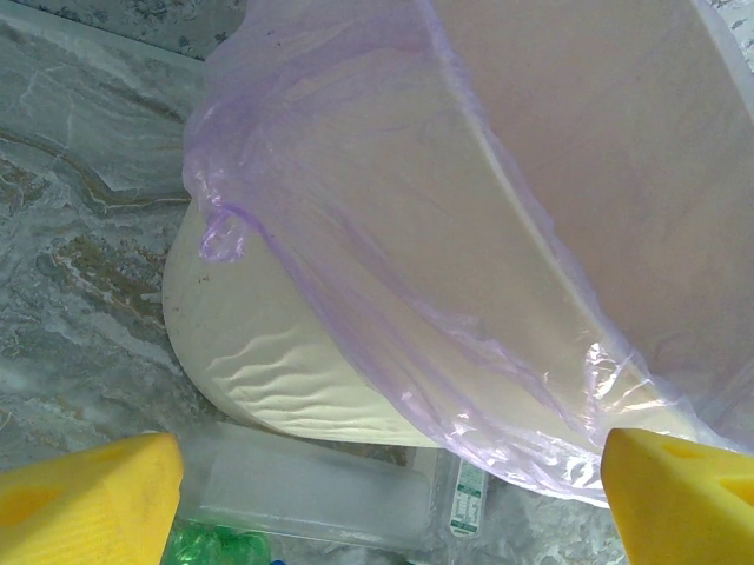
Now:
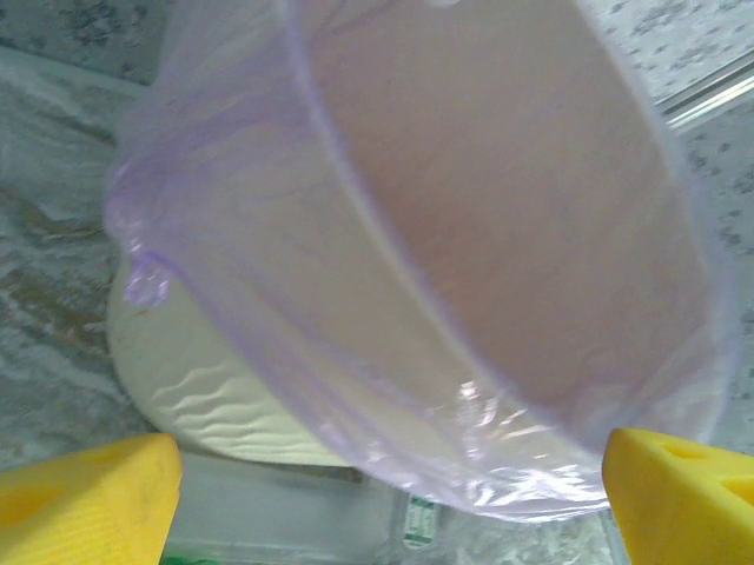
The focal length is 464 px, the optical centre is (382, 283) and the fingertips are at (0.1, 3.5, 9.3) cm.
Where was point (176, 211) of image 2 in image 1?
[267, 154]
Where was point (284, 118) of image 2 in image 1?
[399, 42]
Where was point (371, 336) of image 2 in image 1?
[485, 289]
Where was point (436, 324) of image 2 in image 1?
[561, 277]
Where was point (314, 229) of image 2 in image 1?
[428, 168]
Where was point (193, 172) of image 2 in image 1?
[288, 110]
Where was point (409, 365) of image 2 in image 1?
[524, 324]
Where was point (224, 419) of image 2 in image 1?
[283, 391]
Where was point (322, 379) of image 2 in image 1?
[412, 342]
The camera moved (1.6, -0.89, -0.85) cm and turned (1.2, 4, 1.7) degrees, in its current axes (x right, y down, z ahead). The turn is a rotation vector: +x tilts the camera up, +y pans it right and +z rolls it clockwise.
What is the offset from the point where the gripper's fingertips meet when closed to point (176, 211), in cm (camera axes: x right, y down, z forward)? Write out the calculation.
Match in image 1: (267, 154)
Lens distortion: small
Corrected for the turn = (267, 154) rotated by (-1.2, -4, -1.7) degrees = (229, 166)
Shift in x = 229 - 176 = 53 px
Pixels from centre = 229 - 382 = -153 px
Depth = (focal length * move right - pixels from centre * move ahead) / shift = (464 * 1.6 - (-153) * (-0.85)) / 53 = (742.4 - 130.05) / 53 = 612.35 / 53 = 11.6 cm
Right of the camera = (x - centre x) * depth / focal length = (176 - 382) * 11.6 / 464 = -5.1 cm
Down from the camera = (y - centre y) * depth / focal length = (211 - 283) * 11.6 / 464 = -1.8 cm
From the fingertips = (right, down, depth) - fingertips = (-5.1, -1.8, 11.6) - (0.1, 3.5, 9.3) = (-5.2, -5.3, 2.3) cm
Would the fingertips close on that exact spot? no
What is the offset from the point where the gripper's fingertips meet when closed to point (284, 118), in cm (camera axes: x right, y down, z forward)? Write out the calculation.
Match in image 1: (399, 42)
Lens distortion: small
Corrected for the turn = (399, 42) rotated by (-1.2, -4, -1.7) degrees = (360, 54)
Shift in x = 360 - 284 = 76 px
Pixels from centre = 360 - 382 = -22 px
Depth = (focal length * move right - pixels from centre * move ahead) / shift = (464 * 1.6 - (-22) * (-0.85)) / 76 = (742.4 - 18.7) / 76 = 723.7 / 76 = 9.5 cm
Right of the camera = (x - centre x) * depth / focal length = (284 - 382) * 9.5 / 464 = -2.0 cm
Down from the camera = (y - centre y) * depth / focal length = (118 - 283) * 9.5 / 464 = -3.4 cm
From the fingertips = (right, down, depth) - fingertips = (-2.0, -3.4, 9.5) - (0.1, 3.5, 9.3) = (-2.1, -6.9, 0.2) cm
Would the fingertips close on that exact spot? no
